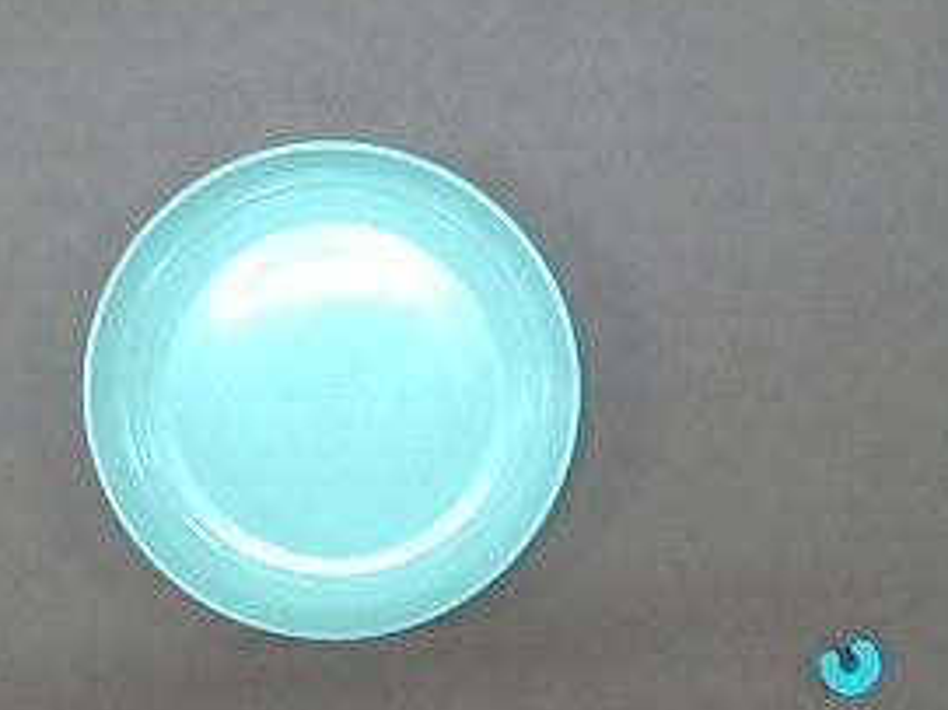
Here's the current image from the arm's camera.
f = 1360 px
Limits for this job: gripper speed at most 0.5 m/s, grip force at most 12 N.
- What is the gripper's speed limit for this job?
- 0.5 m/s
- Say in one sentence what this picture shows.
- A shiny turquoise plate and a small blue C-shaped piece lie on a plain grey surface, seen from above.
- Compared to 500 millimetres, is the empty green plate at column 327, row 389 wider? Return a boolean.
- False
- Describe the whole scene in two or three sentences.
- A round, glossy turquoise dish with nothing in it sits left of centre on a plain grey surface. A small bright blue piece shaped like a C lies near the bottom right corner. Light reflects brightly off the inside of the dish.
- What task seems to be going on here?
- Possibly putting the small piece on the plate
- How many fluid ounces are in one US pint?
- 16 fluid ounces
